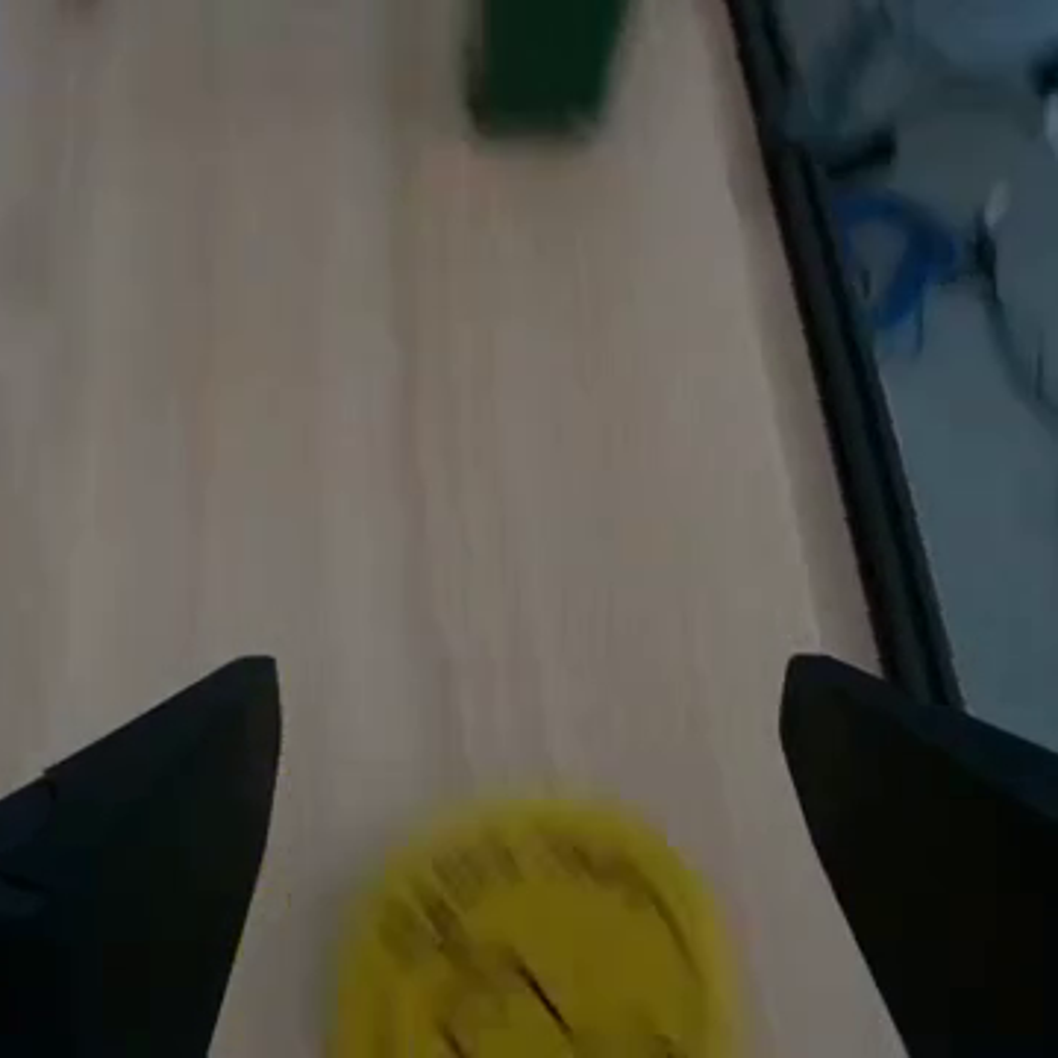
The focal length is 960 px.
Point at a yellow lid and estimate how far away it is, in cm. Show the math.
Position in the image: (533, 944)
Endpoints: (354, 930), (718, 930)
Size in the image = 718 − 354 = 364 px
Real size ≈ 7.5 cm
Depth = focal length × real size ÷ size in the image = 960 × 7.5 ÷ 364 = 19.8 cm
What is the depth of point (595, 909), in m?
0.193
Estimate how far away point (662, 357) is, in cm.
26.3
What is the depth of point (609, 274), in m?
0.272
